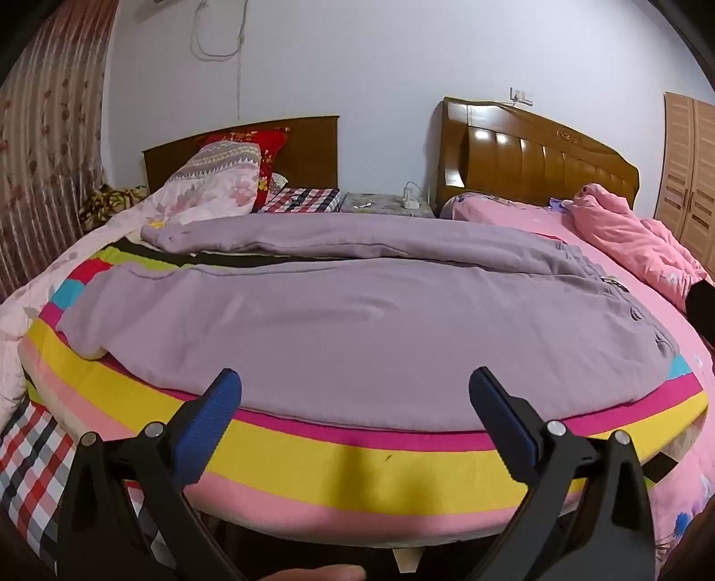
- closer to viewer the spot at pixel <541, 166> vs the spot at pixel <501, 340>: the spot at pixel <501, 340>
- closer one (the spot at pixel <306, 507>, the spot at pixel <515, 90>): the spot at pixel <306, 507>
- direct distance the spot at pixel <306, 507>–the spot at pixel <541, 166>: 1853 millimetres
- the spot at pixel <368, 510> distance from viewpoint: 120 millimetres
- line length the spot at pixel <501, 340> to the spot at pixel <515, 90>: 1816 millimetres
